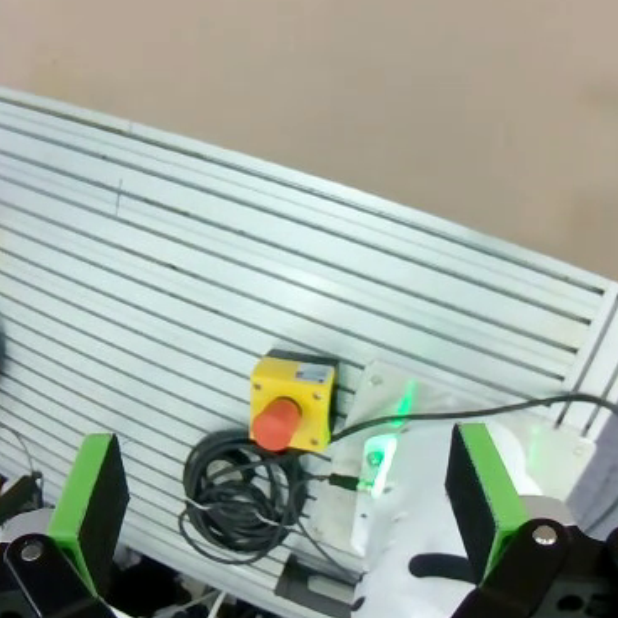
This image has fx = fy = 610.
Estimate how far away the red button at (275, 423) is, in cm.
54.1
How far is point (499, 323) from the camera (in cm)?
52.3
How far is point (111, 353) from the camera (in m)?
0.685
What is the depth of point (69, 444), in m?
0.763
